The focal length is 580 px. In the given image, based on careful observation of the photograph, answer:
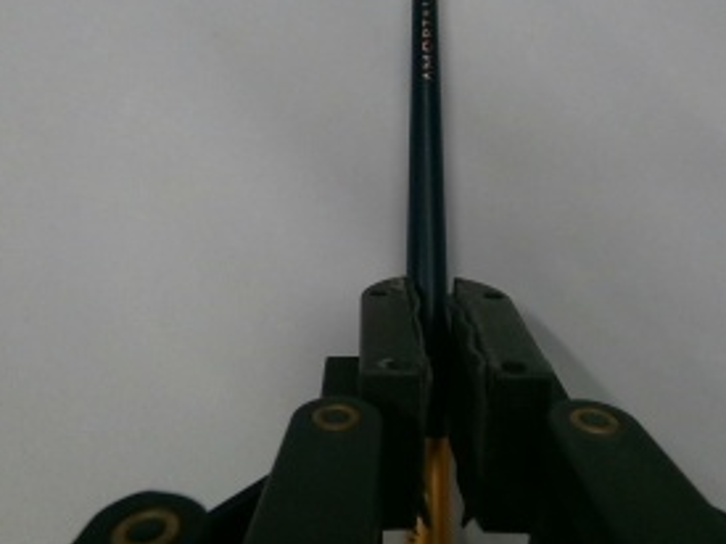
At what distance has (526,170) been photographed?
11.9 centimetres

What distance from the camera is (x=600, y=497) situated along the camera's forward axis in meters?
0.054

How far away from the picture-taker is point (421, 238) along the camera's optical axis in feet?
0.341

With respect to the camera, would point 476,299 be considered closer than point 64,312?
Yes

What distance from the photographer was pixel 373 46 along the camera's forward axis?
0.424 ft

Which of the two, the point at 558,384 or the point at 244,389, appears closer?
the point at 558,384

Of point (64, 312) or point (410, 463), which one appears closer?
point (410, 463)

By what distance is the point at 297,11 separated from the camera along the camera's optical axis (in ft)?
0.436

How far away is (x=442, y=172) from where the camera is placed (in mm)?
119

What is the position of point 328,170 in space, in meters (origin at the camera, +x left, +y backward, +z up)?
(0.007, -0.122, 0.021)

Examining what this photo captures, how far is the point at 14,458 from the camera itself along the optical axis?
0.360 feet

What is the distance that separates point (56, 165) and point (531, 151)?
0.102 m

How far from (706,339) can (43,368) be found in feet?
0.425

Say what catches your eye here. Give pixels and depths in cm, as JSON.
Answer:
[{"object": "pencil", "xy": [426, 136], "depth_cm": 12.0}]

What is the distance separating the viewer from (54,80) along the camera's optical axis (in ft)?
0.432

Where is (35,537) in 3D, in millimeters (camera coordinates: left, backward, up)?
(61, -106, -49)

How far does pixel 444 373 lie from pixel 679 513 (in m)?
0.040

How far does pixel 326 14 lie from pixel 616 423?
10.8 cm
